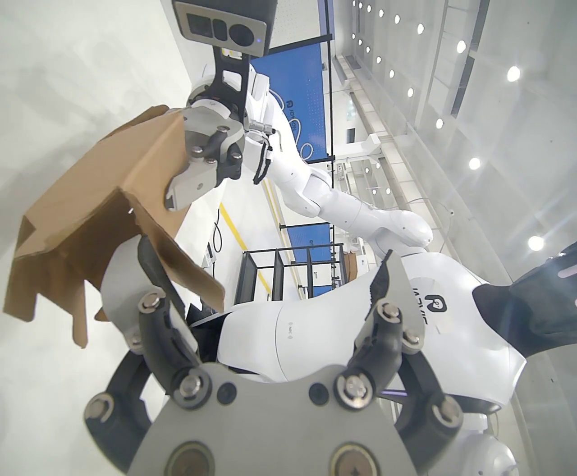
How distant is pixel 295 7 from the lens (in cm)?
203.6

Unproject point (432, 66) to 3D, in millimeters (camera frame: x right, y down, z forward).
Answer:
(2886, -3220, 3669)

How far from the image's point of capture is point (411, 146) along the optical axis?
464.5cm

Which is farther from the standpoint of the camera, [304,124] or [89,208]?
[304,124]

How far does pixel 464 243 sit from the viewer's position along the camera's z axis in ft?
12.208

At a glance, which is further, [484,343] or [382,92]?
[382,92]

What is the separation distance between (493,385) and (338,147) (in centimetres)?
609.0

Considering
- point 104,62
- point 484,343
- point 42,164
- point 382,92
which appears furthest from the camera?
point 382,92

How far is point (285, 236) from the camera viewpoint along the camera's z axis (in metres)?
4.286

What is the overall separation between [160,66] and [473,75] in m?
4.763

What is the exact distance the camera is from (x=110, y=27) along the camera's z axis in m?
0.287

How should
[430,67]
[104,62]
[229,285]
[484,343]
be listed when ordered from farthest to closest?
1. [430,67]
2. [229,285]
3. [484,343]
4. [104,62]

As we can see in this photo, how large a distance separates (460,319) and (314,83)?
3030 mm

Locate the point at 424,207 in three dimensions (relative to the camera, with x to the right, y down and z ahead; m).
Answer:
(3.143, -0.724, 4.450)

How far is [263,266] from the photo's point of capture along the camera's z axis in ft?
9.569

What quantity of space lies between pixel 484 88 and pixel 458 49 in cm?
85.2

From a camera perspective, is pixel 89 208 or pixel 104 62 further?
pixel 104 62

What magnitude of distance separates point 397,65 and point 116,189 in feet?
21.533

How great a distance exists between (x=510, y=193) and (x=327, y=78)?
3.020 meters

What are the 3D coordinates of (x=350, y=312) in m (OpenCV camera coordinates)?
(0.159, 0.150, 0.457)

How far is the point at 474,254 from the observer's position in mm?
3529

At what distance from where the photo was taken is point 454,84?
336.6cm

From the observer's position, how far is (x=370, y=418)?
51 millimetres
